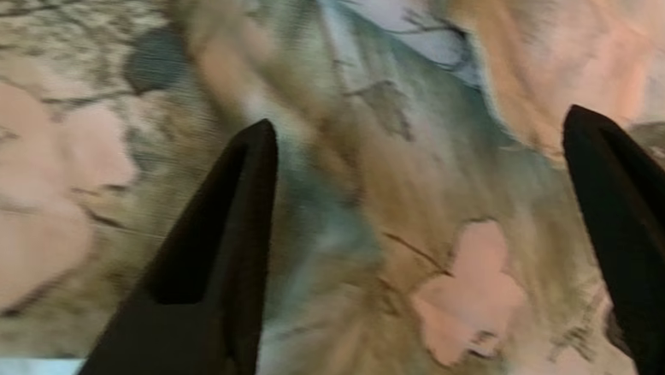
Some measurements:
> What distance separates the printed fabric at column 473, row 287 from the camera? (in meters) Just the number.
0.192
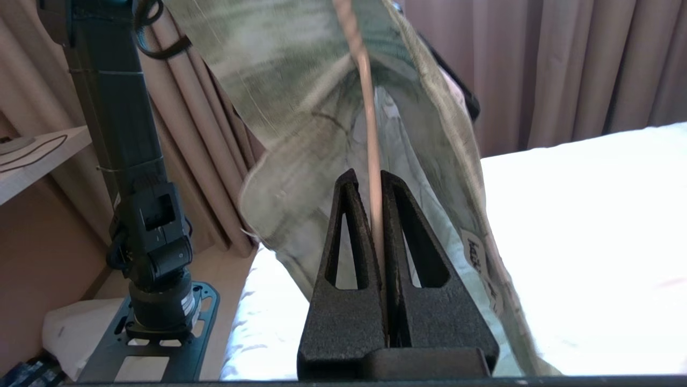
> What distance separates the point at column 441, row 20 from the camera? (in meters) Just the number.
1.261
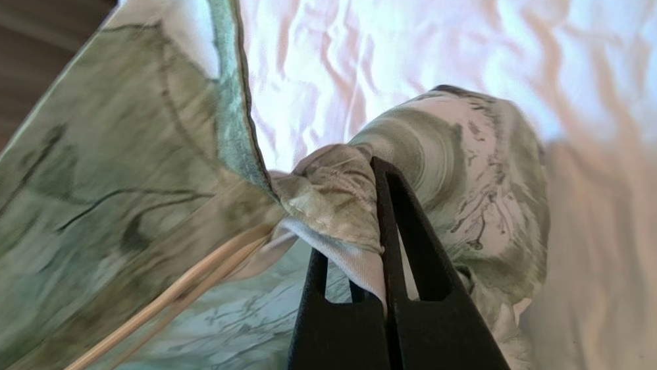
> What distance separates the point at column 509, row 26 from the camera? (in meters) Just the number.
0.375
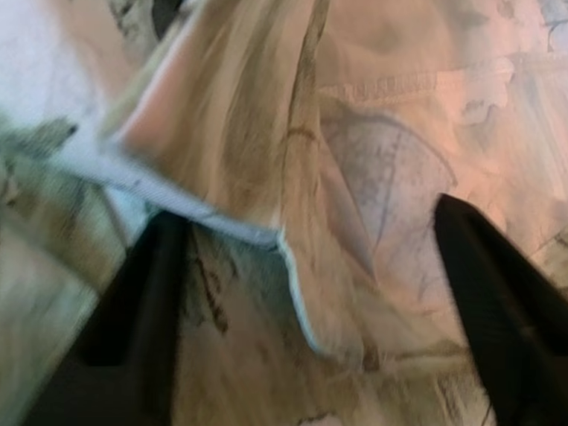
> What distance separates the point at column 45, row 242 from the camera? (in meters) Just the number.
0.114
